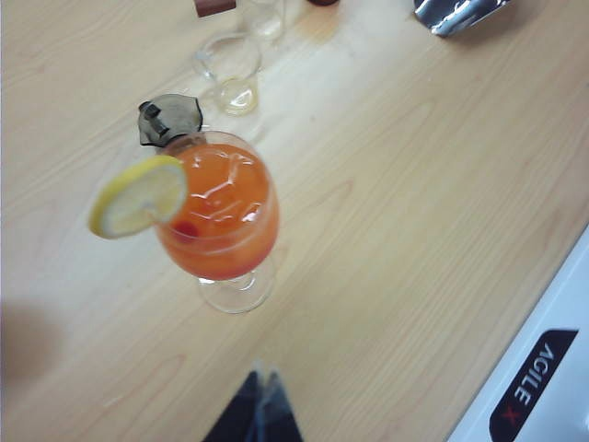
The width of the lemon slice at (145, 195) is 5.0 cm.
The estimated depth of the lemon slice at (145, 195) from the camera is 20.5 cm.
